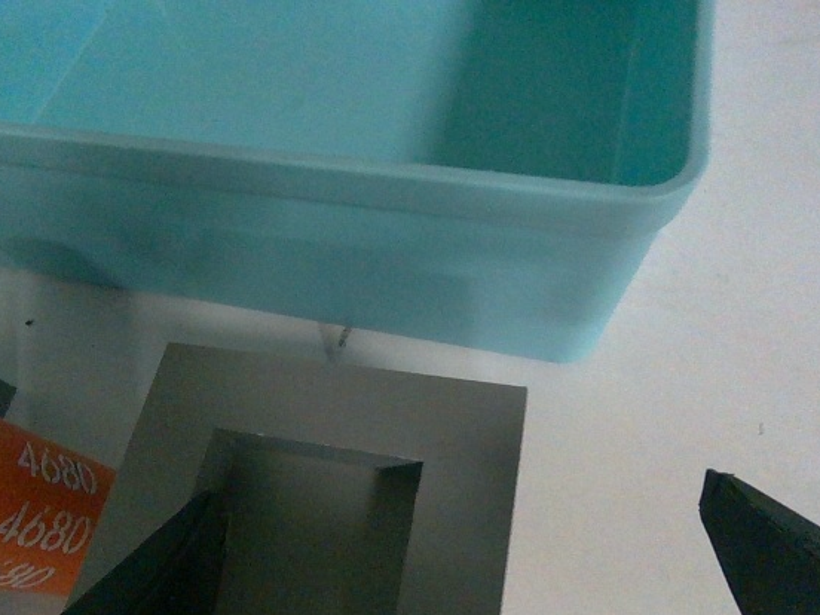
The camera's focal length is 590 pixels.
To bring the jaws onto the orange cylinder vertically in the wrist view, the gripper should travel 42 millimeters down.
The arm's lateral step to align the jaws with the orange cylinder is 110 millimeters left.
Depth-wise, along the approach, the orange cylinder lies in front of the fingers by 41 millimeters.
